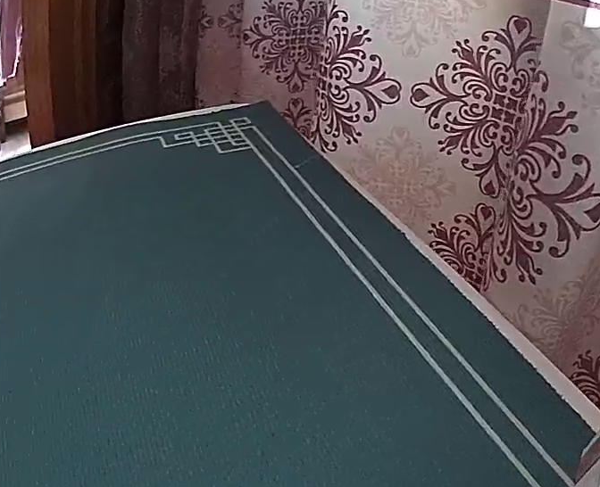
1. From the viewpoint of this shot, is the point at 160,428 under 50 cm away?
yes
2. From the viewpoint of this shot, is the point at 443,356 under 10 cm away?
no
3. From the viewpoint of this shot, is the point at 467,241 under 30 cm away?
no
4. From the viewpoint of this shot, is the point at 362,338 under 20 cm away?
no
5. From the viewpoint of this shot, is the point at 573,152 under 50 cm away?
yes
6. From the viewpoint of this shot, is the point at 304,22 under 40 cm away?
no
